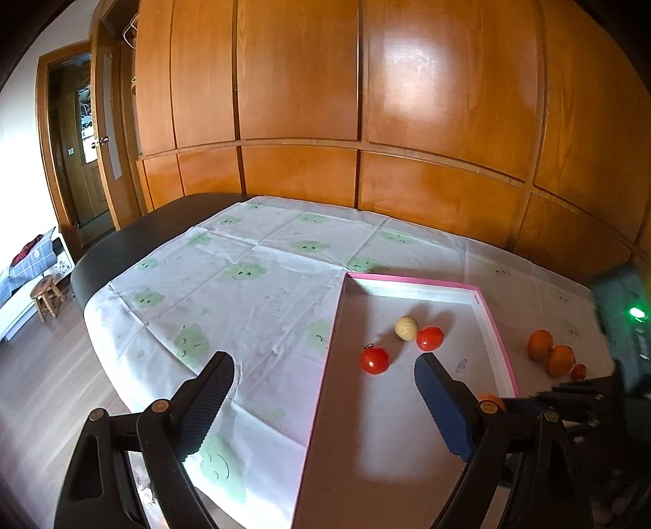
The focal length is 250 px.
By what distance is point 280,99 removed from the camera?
50.0 cm

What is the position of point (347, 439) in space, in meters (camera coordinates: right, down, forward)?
(0.020, 0.129, 0.178)

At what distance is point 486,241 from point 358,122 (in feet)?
1.282

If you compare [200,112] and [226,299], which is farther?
[200,112]

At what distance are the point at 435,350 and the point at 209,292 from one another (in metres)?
0.308

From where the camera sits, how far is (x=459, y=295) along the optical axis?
300 millimetres

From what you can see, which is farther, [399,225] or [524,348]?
[399,225]

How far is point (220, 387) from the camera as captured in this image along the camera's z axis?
0.094 metres

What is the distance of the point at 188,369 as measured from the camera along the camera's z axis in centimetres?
23.1

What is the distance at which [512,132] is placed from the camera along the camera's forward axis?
12.39 inches

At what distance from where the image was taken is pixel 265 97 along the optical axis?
0.510 meters

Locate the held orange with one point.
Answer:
(501,405)

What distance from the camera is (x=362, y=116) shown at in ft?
1.489

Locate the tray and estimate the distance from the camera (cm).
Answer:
(495, 340), 22.6 cm

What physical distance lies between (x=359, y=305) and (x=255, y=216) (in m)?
0.362

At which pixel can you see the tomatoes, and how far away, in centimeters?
[374,360], 21.9 centimeters

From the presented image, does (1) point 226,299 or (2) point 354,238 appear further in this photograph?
(2) point 354,238

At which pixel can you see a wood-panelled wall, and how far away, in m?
[366,122], 0.458 m

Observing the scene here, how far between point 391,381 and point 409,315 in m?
0.100

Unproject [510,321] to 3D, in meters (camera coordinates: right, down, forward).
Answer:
(0.266, 0.054, 0.281)

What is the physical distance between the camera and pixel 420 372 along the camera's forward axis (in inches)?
4.18
